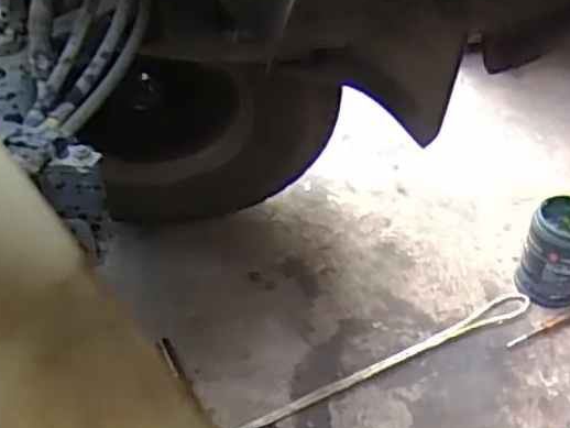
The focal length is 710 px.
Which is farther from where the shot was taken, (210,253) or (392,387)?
(210,253)

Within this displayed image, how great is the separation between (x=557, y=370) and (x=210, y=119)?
30.08 inches

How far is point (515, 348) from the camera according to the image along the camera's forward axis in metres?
1.260

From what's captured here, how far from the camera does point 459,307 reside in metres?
1.334

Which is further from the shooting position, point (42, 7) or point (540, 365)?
point (540, 365)

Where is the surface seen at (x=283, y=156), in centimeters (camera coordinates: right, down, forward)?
(-0.3, -10.7, 133.8)

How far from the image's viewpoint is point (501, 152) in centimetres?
167.2

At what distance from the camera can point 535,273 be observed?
1311 millimetres

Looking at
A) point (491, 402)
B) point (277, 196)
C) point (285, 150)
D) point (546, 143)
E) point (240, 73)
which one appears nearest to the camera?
point (240, 73)

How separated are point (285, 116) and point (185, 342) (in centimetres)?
43.4

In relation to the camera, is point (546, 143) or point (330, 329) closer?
point (330, 329)

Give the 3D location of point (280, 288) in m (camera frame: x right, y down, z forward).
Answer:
(-0.009, 0.144, 1.375)

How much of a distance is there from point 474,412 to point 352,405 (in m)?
0.205

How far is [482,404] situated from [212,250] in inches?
23.13

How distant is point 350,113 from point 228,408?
727 millimetres

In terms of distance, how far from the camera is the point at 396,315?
1324 mm

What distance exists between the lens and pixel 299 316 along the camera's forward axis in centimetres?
132.1

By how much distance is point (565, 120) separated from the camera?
171.6cm

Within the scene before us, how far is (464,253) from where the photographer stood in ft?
4.710

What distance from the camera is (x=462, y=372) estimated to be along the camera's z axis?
1230 mm

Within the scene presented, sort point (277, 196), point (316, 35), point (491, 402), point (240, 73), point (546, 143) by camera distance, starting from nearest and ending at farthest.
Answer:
point (316, 35) → point (240, 73) → point (491, 402) → point (277, 196) → point (546, 143)

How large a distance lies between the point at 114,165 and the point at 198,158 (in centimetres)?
16.3

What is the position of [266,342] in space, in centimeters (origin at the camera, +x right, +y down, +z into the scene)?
(-3.2, 23.0, 127.3)
